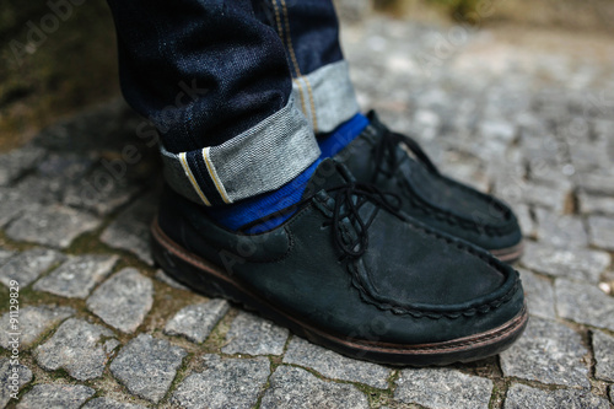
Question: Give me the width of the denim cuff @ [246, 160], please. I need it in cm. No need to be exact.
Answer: 5

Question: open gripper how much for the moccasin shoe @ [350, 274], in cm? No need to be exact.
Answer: 12

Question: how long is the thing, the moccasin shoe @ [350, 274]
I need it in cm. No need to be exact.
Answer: 28

